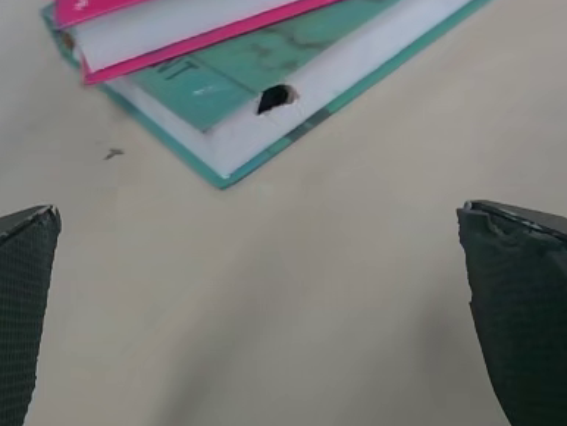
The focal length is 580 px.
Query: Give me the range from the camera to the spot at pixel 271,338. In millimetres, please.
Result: Close to 169 mm.
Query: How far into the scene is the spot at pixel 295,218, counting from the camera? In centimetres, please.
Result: 20.3 cm, roughly.
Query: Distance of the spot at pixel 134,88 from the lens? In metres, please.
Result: The depth is 0.237 m.
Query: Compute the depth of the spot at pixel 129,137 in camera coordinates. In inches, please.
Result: That's 10.0 in.
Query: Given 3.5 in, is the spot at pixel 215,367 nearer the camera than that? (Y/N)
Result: N
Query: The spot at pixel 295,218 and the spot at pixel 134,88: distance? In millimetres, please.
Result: About 93 mm apart.
